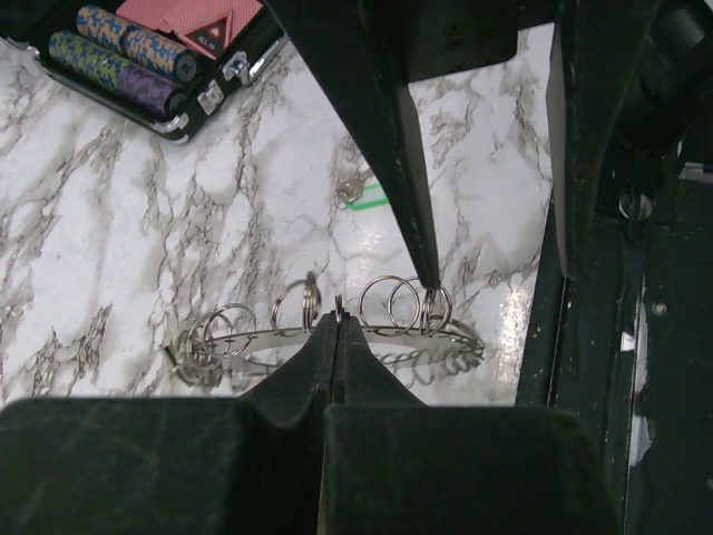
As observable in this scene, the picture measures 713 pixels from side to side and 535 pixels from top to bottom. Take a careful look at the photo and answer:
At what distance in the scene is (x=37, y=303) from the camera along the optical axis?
415 millimetres

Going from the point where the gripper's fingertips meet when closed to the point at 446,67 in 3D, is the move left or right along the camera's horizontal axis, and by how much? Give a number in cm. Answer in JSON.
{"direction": "right", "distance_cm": 3.7}

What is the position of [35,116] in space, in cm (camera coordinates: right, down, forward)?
(-37.2, -17.9, 49.4)

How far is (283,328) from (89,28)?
404mm

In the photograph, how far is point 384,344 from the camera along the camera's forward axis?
0.38 m

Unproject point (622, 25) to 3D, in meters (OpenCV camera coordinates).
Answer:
(0.056, -0.053, 0.092)

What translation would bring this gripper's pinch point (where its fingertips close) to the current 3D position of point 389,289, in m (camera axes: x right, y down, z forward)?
(0.034, -0.004, 0.250)

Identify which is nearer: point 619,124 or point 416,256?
point 416,256

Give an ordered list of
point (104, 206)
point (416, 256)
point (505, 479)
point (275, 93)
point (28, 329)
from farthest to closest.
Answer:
1. point (275, 93)
2. point (104, 206)
3. point (28, 329)
4. point (416, 256)
5. point (505, 479)

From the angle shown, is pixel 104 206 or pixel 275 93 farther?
pixel 275 93

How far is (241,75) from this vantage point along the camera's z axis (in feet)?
1.52

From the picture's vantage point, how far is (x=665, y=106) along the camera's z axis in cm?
36.5

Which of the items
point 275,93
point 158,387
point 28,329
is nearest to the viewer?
point 158,387

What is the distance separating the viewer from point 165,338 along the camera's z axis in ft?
1.30

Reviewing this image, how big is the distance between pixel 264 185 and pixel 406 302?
0.614 feet

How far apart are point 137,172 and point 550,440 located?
0.51 meters

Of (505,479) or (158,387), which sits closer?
(505,479)

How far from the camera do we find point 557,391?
0.36 meters

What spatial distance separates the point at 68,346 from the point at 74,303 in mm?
41

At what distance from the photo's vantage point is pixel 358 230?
0.42 m

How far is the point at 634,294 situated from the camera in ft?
1.26

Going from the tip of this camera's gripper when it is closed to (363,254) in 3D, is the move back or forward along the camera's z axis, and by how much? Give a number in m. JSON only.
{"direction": "forward", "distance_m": 0.263}

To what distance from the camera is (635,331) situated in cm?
37.3

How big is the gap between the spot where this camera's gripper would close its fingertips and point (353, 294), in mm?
251

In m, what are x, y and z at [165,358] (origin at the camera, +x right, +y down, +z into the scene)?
(-0.174, 0.077, 0.390)

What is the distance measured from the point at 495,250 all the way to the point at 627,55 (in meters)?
0.32

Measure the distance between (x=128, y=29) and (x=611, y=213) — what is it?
0.53 meters
